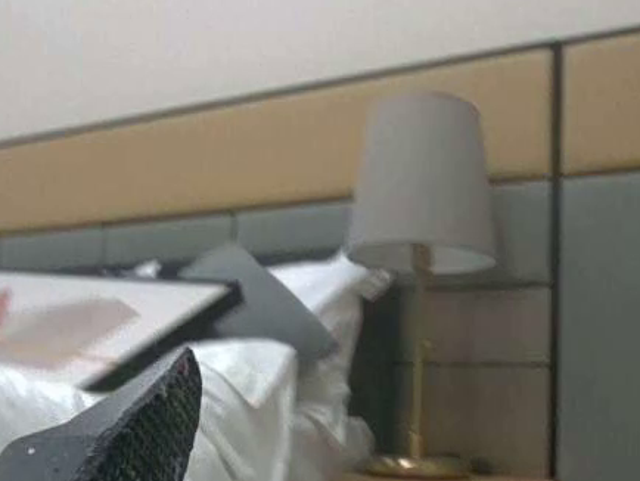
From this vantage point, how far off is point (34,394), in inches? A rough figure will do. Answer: 36 in
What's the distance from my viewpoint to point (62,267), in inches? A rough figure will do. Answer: 88 in
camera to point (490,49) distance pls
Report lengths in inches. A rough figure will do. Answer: 63 in
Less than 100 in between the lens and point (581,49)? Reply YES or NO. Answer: YES
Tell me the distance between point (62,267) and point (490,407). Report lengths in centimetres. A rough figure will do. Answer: 134 cm
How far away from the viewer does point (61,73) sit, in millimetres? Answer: 2358 mm
